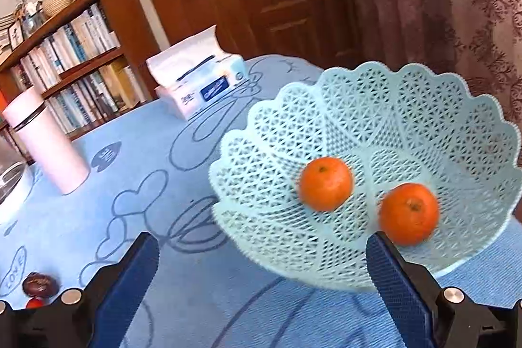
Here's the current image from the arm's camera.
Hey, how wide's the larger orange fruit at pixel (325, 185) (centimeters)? 3.8 cm
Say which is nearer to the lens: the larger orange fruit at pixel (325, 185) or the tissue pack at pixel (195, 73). The larger orange fruit
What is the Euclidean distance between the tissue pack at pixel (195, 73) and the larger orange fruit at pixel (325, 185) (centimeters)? 30.0 cm
